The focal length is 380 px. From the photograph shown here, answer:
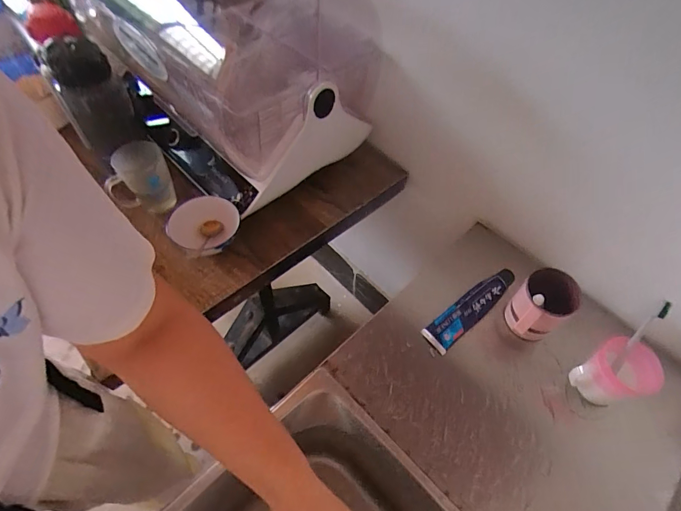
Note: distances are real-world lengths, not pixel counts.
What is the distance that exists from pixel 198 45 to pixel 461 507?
83.0 cm

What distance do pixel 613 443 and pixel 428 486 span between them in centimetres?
29.1

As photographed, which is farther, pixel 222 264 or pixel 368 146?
pixel 368 146

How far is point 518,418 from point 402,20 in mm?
674

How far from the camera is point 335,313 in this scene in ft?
5.00

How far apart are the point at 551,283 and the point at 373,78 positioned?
0.56 meters

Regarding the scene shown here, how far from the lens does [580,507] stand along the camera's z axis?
50.1 cm

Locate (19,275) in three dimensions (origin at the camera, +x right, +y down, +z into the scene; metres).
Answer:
(-0.181, 0.011, 0.233)

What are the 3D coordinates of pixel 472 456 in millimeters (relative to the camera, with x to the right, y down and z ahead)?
(183, 279, 524)

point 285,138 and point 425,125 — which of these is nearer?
point 285,138

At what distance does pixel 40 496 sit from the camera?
1.568 ft

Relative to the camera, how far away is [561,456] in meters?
0.54

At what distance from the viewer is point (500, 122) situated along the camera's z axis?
2.797 feet

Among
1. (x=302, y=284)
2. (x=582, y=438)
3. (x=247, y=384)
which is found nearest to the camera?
(x=247, y=384)

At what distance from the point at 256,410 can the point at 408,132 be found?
76.1 cm

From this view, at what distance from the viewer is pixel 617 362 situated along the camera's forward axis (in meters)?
0.53

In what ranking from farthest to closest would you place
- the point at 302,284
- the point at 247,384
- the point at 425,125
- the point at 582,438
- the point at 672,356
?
the point at 302,284
the point at 425,125
the point at 672,356
the point at 582,438
the point at 247,384

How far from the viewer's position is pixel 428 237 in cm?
115.5

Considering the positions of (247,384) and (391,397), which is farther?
(391,397)

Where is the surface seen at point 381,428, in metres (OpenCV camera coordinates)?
(0.059, 0.246, 0.546)

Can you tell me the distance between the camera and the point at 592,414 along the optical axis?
0.57 metres

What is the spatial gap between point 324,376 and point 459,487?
0.24 m

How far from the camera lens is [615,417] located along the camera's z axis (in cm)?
56.3
